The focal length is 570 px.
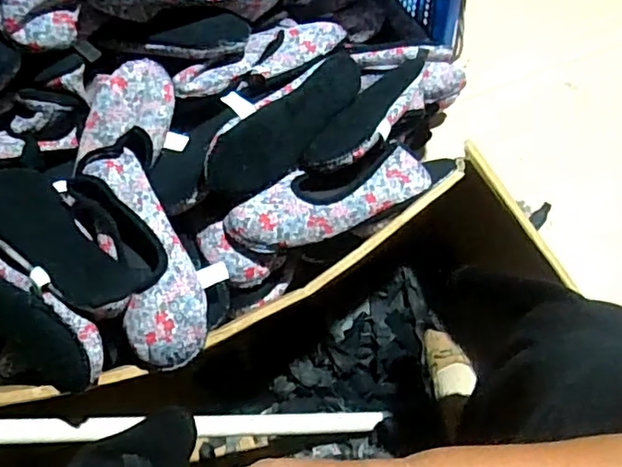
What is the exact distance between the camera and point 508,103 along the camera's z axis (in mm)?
1695

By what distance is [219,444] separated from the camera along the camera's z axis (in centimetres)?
83.4

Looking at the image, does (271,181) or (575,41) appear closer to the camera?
(271,181)

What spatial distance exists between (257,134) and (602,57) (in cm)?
118.8

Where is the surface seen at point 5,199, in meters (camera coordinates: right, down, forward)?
(-0.347, -0.039, 0.659)

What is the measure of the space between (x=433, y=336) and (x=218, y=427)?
1.090ft

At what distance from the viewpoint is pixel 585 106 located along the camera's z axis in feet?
4.925

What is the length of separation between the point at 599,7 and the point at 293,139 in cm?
109.3

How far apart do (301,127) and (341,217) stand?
12.6 cm

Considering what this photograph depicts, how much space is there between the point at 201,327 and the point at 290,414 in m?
0.285

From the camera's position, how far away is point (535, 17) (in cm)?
153.2

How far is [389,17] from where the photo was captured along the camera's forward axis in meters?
0.985

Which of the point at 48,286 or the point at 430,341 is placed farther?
the point at 430,341

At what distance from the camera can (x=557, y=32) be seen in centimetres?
150.7

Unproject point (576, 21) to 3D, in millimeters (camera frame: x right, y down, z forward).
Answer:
(693, -553, 1445)

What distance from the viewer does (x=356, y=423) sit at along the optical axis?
80.1 centimetres

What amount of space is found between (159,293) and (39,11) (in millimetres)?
372

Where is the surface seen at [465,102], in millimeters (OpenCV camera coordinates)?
(509, -430, 1848)

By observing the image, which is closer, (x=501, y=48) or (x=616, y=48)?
(x=616, y=48)

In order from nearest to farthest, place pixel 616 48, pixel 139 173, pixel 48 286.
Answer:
pixel 48 286 < pixel 139 173 < pixel 616 48

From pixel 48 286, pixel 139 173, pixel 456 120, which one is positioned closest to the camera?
pixel 48 286

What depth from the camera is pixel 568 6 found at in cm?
144.8

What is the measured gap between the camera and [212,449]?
0.832 metres
